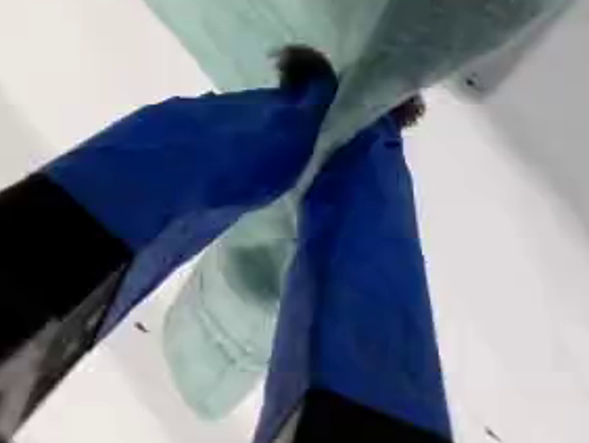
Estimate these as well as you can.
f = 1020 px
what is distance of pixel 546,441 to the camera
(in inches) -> 9.1 inches
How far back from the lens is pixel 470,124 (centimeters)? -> 19.8 centimeters
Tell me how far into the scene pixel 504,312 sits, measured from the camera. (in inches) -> 8.6 inches
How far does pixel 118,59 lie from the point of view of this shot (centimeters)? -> 25.1 centimeters
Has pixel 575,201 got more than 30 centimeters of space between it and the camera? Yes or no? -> No
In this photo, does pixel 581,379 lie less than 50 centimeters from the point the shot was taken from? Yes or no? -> Yes
